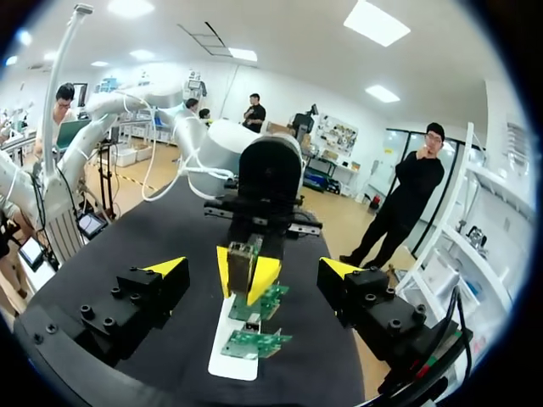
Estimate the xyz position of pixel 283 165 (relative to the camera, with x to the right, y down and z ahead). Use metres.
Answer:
(0.027, -0.037, 0.202)

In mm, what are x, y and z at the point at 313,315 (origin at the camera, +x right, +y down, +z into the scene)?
(119, 265, 327)

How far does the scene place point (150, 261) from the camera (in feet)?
1.119

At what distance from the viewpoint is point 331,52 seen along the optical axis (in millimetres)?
2039

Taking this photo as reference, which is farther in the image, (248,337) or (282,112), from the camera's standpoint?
(282,112)

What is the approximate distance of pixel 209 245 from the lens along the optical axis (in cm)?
46.4

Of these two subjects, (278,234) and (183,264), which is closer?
(183,264)

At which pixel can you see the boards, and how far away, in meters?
(265, 298), 0.231 meters

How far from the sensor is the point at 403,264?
1.949 meters

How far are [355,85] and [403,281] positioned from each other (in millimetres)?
3808

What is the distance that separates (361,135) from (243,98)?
10.751ft

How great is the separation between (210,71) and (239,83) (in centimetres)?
91.6

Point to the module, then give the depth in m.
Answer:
(242, 255), 0.117 m

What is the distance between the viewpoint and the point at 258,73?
377.7 cm

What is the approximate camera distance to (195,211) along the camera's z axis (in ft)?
1.951

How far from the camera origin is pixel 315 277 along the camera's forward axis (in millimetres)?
446

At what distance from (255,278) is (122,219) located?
498 millimetres

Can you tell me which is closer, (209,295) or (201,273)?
(209,295)

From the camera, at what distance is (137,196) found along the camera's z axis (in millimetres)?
1779
